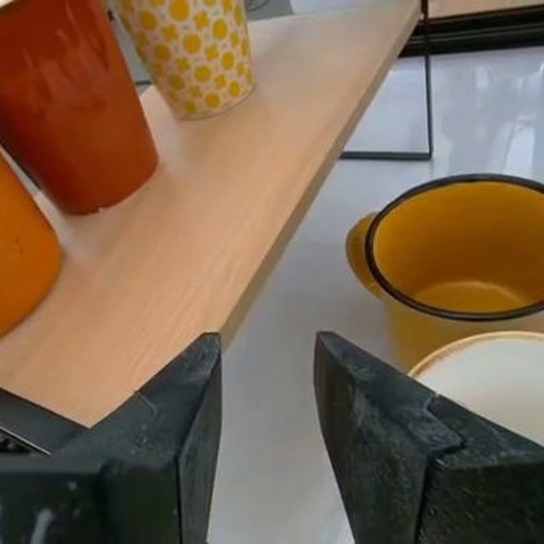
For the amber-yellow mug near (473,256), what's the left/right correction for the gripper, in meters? 0.152 meters right.
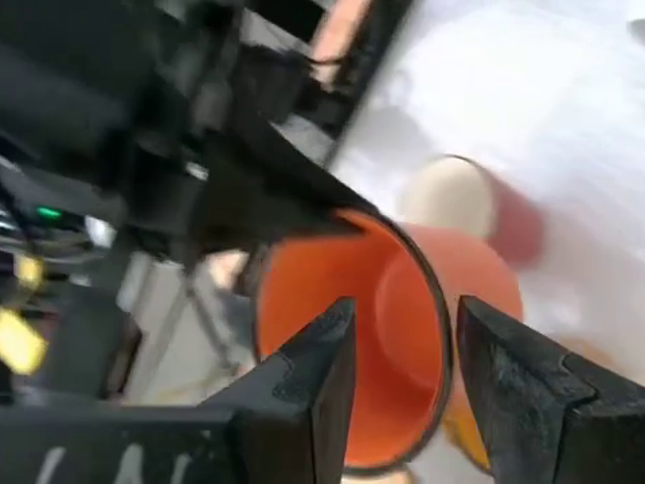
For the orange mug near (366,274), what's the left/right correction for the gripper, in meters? 0.014 meters left.
